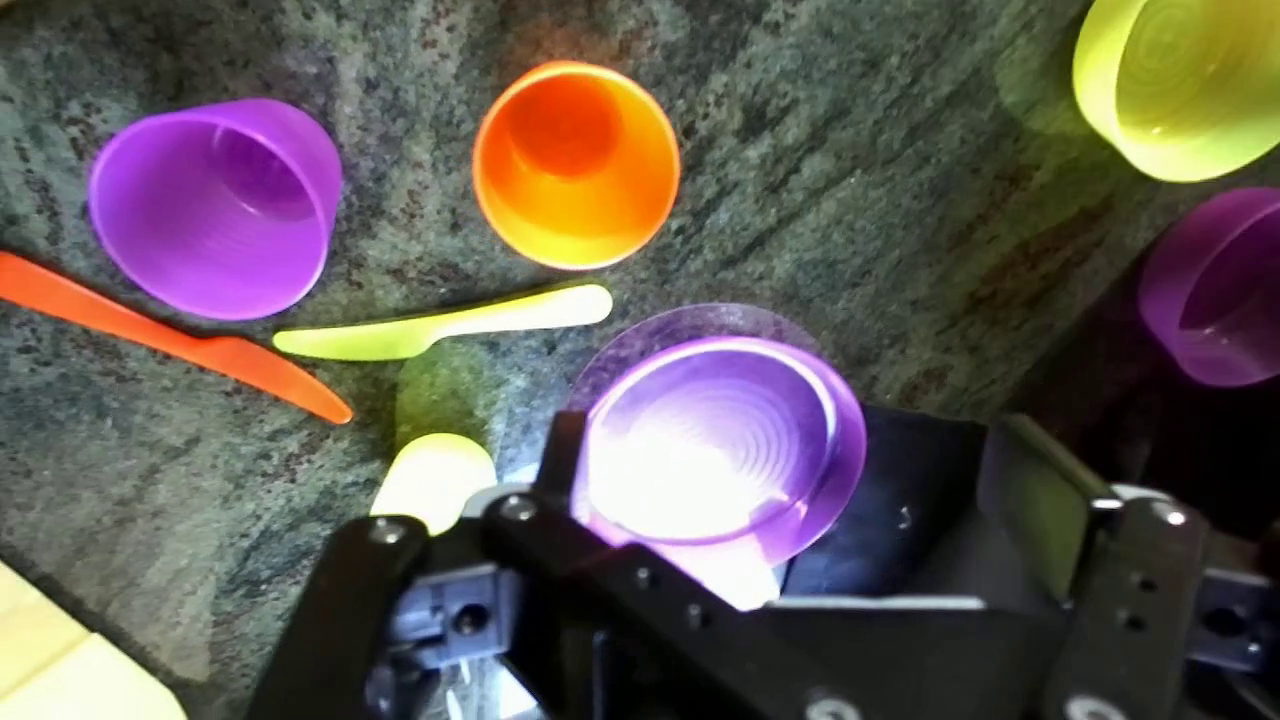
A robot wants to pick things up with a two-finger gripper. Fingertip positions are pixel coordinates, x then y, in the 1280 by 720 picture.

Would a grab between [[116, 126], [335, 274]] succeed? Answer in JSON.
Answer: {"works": true}

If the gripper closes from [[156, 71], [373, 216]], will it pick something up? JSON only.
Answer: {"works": true}

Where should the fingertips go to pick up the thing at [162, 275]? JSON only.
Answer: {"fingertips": [[126, 108], [332, 279]]}

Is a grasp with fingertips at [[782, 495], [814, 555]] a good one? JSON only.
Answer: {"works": true}

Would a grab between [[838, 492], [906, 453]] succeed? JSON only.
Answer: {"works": false, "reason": "finger_hits_object"}

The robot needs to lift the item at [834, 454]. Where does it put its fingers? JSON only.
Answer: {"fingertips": [[782, 397], [859, 355]]}

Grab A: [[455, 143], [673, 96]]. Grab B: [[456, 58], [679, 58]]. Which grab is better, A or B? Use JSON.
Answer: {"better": "A", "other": "slips"}

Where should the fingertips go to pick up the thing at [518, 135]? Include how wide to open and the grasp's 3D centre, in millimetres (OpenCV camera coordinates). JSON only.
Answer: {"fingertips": [[468, 173], [672, 118]], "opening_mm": 90, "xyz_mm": [-32, -93, 313]}

